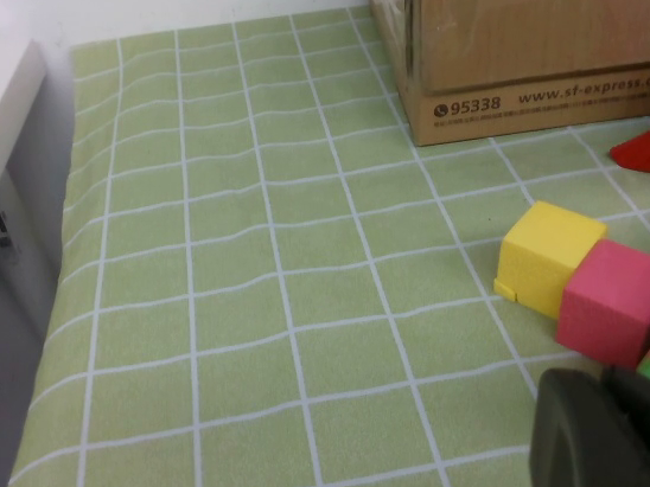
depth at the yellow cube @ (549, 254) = 0.325 meters
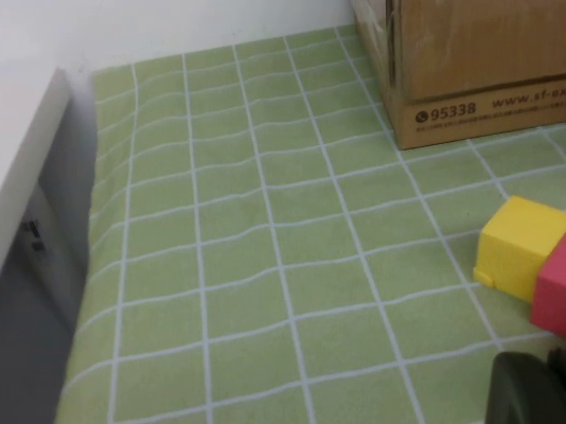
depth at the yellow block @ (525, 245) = 0.318 meters
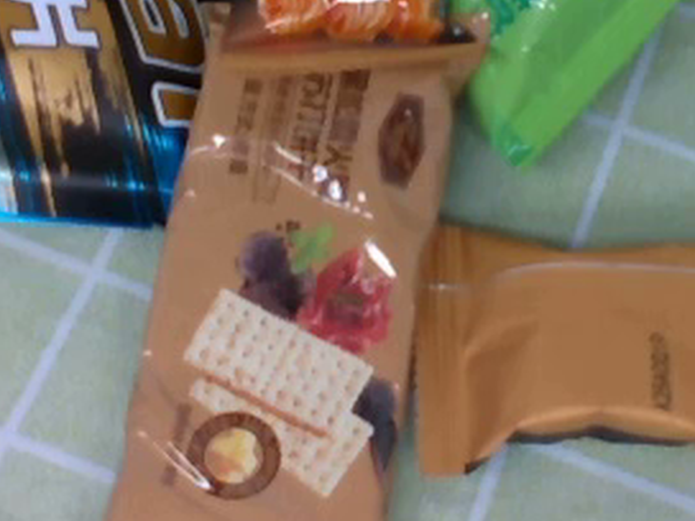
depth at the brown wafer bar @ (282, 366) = 0.303 meters
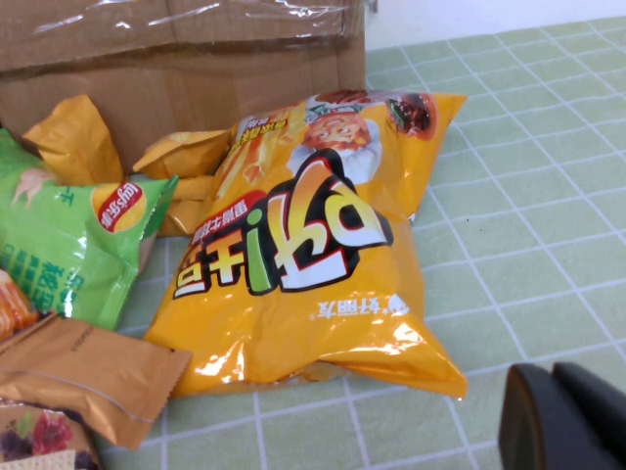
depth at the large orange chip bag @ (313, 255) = 0.296 meters
